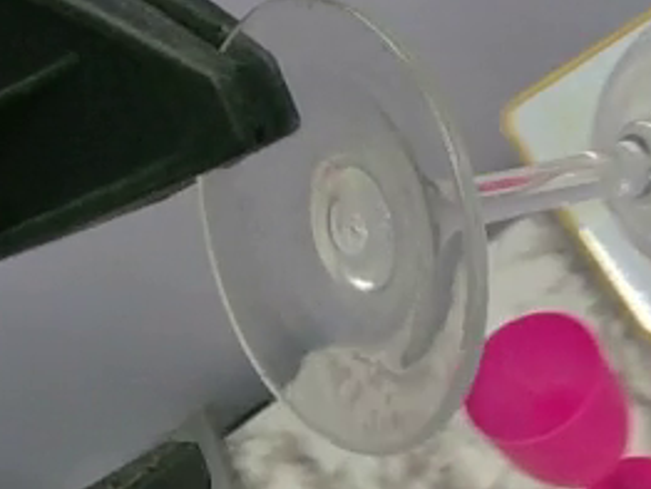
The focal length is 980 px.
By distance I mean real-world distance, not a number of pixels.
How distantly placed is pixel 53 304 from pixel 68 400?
0.324 ft

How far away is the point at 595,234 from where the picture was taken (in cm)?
67.3

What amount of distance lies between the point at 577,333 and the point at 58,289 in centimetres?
45.4

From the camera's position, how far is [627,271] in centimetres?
65.8

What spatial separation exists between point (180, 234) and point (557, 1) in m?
0.358

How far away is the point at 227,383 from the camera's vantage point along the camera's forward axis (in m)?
0.907

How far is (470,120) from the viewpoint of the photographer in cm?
83.1

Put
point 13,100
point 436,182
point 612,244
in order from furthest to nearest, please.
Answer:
point 612,244
point 13,100
point 436,182

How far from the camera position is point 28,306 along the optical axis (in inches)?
31.99

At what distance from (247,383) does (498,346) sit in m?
0.416

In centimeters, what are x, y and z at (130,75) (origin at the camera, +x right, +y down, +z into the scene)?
(-3.0, -2.6, 16.4)

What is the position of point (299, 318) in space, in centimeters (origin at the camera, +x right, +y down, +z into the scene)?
(-0.4, 1.2, 15.8)

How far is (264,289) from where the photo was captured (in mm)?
165

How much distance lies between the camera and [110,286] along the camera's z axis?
823 millimetres

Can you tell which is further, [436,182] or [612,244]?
[612,244]

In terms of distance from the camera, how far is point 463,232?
12.4 centimetres

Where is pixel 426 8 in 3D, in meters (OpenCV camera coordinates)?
(0.079, -0.181, 0.770)

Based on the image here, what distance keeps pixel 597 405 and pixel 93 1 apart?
1.263ft

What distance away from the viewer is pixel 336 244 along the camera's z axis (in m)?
0.148

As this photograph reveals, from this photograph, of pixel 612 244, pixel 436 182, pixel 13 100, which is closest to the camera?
pixel 436 182

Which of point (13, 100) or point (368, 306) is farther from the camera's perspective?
point (13, 100)

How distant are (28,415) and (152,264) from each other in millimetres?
174
